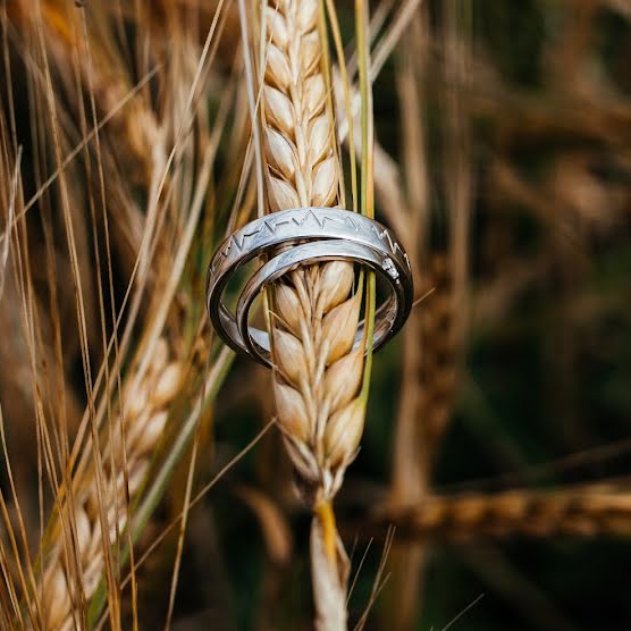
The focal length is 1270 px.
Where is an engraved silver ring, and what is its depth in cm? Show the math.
Pixel: (306, 251)
Opposite edges: (207, 283), (404, 253)
Size in pixels = sqrt((404 - 207)^2 + (283 - 253)^2) = 199 px
Actual size: about 2.1 cm
Distance from the camera = focal length * actual size / size in pixels = 1270 * 2.1 / 199 = 13.4 cm
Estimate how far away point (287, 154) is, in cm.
13.9
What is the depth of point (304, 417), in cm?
14.2
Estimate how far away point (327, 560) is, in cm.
14.3
